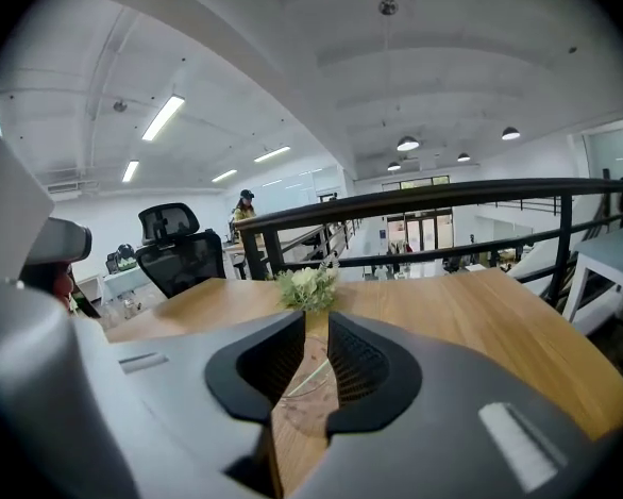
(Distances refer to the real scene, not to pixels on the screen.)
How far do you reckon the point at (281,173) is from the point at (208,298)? 5.89 m.
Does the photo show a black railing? Yes.
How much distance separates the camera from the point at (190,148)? 3.74 m.
